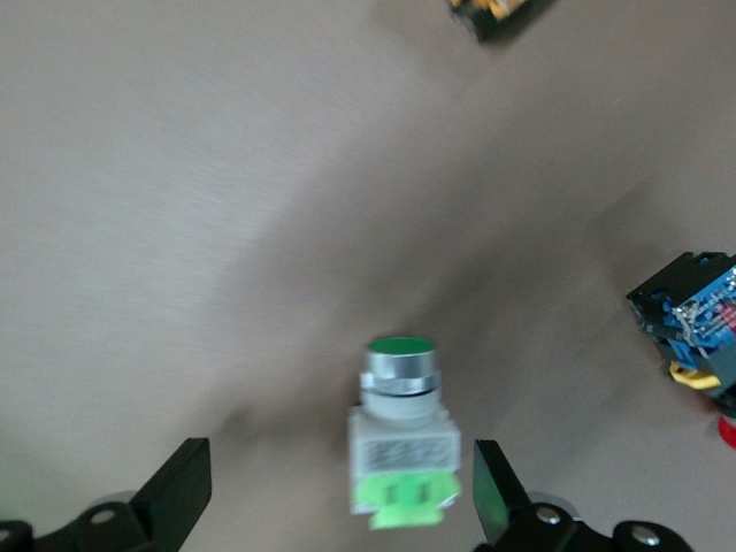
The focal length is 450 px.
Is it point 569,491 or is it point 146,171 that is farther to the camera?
point 569,491

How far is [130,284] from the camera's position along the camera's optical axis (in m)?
0.164

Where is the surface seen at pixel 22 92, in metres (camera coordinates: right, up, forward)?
(-0.120, 0.065, 0.152)

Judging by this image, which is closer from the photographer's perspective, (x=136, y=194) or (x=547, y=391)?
(x=136, y=194)

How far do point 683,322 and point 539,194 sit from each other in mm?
69

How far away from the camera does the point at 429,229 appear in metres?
0.171

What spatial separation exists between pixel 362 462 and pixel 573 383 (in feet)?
0.320

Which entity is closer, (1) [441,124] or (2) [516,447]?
(1) [441,124]

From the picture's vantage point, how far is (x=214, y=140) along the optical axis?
160 mm

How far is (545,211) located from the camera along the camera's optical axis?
0.174m

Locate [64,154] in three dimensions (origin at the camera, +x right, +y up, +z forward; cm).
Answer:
(-10.8, 4.5, 15.6)

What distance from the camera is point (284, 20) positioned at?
0.156 meters

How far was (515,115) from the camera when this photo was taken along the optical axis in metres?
0.168

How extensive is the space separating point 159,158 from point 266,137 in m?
0.039

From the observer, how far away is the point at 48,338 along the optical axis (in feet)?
0.537

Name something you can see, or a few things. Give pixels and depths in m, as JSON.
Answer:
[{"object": "green-capped grey button", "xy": [403, 444], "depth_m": 0.145}]

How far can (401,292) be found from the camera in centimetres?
17.4

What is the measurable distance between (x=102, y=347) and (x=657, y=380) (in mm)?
225
